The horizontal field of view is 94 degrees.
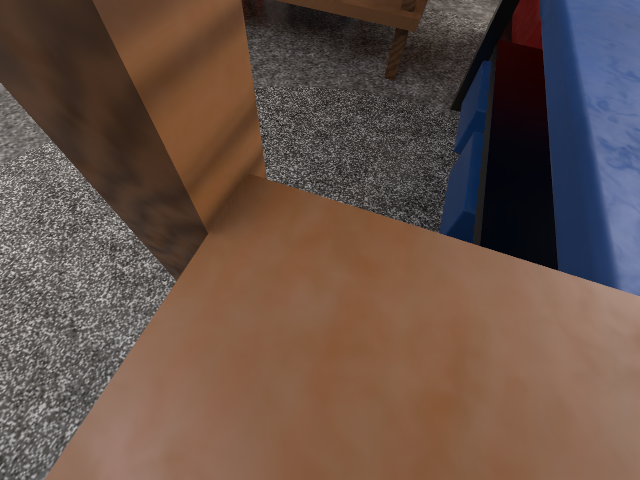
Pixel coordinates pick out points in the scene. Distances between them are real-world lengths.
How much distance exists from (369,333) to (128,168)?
0.193 m

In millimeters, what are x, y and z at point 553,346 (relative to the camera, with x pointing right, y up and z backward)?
(160, -73, -206)

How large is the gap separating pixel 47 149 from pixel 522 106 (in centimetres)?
216.6

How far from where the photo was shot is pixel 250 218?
0.813 ft

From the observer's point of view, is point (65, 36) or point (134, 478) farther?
point (134, 478)

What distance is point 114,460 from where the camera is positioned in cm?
16.2

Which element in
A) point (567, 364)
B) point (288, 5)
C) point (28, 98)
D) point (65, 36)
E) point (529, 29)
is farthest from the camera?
point (288, 5)

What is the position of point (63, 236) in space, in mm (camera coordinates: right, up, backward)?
(-1055, 14, -1238)

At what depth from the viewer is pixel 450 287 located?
225 millimetres

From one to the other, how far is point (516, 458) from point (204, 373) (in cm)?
18.9

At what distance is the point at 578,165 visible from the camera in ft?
1.292

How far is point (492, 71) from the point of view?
1.374m

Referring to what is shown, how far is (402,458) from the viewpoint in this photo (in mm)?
169

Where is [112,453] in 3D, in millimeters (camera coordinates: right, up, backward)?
(-113, -116, -163)

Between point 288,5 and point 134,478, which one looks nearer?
point 134,478

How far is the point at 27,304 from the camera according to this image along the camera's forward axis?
42.85 inches

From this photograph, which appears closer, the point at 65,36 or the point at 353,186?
the point at 65,36

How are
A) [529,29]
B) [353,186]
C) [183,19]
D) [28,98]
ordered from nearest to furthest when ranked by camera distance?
1. [183,19]
2. [28,98]
3. [353,186]
4. [529,29]

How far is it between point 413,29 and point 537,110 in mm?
843

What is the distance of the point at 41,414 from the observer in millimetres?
920

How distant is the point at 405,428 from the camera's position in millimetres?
177

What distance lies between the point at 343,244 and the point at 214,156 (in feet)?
0.378

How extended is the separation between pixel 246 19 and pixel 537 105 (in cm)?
209.8
